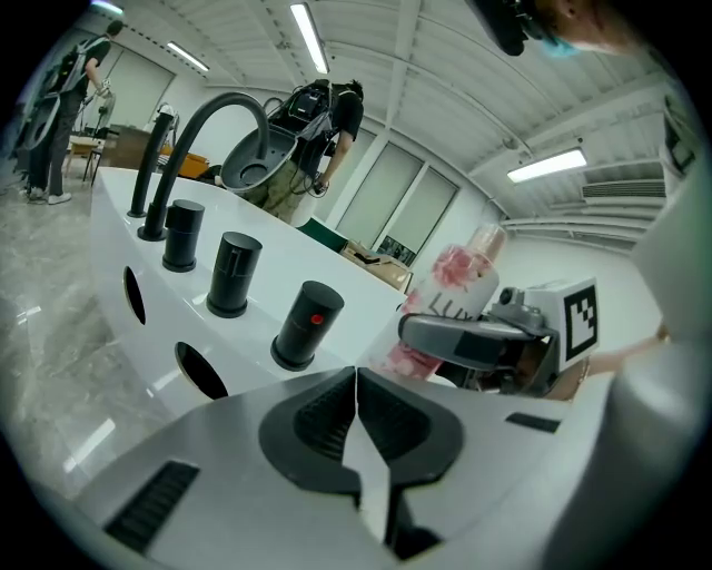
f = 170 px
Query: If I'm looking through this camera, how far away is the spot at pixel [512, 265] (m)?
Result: 2.62 m.
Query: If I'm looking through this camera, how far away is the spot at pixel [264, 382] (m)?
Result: 0.15 m.
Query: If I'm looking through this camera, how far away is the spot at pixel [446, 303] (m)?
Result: 0.13 m.
